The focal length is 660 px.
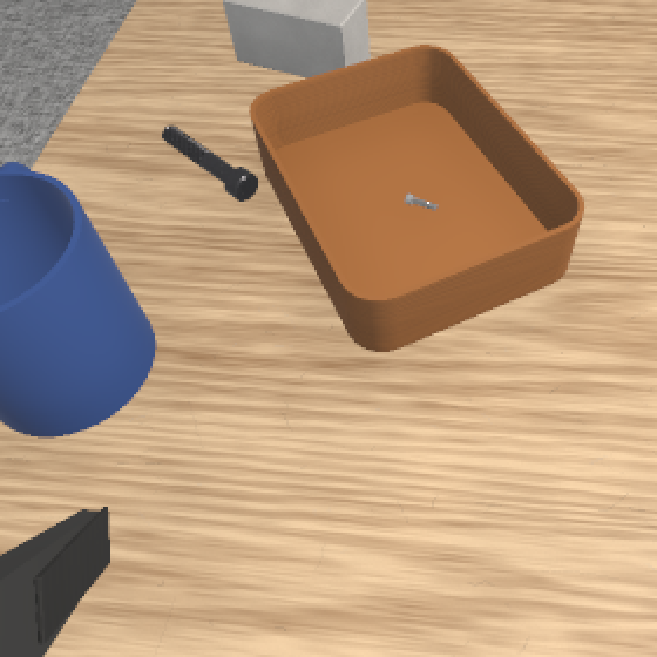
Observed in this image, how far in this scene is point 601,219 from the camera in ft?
1.22

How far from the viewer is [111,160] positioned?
444 millimetres

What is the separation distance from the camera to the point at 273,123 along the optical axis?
413 mm

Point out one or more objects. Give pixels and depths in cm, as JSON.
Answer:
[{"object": "block", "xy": [296, 26], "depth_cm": 44.0}, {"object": "bolt", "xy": [212, 165], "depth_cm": 41.1}, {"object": "tray", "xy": [428, 156], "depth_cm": 41.2}, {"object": "mug", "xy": [34, 341], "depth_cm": 27.7}]

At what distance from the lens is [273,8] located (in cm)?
44.1

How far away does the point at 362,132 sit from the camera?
431 mm

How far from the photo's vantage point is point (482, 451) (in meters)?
0.30
